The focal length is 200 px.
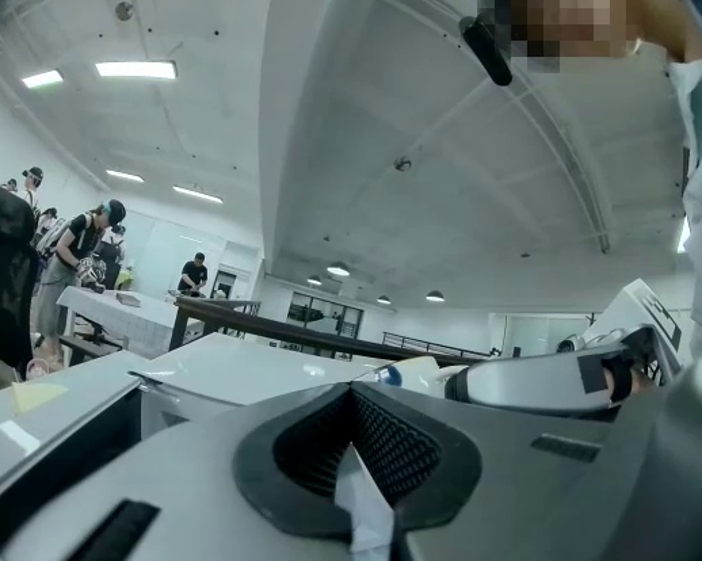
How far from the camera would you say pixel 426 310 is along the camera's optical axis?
6884 mm

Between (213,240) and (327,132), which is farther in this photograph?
(213,240)

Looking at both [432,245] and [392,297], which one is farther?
[392,297]

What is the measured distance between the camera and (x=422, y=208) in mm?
3267

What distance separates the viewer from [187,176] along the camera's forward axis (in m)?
3.355

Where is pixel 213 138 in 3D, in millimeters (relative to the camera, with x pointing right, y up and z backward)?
(-2188, 2312, -2538)

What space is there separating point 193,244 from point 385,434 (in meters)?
5.091

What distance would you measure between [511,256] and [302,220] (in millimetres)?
4477

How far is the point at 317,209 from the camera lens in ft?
12.695

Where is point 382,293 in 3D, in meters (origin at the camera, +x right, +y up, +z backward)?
(1.050, -0.422, -6.683)

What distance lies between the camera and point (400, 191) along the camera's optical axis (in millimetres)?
3062

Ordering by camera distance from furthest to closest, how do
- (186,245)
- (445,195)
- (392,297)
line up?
(392,297) > (186,245) > (445,195)

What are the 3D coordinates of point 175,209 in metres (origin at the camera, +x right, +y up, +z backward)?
(-3.898, 1.629, -3.583)

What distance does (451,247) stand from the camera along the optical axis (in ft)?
13.166

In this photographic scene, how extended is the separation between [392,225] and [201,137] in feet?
12.234

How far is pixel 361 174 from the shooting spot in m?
2.899

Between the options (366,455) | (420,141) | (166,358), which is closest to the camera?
(366,455)

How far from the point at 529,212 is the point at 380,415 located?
3.906 m

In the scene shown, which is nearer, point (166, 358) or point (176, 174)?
point (166, 358)

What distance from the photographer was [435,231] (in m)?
3.705

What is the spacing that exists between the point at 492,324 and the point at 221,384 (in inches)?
286.41

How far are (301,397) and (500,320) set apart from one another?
732.1 centimetres

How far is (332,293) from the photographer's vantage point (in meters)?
6.601
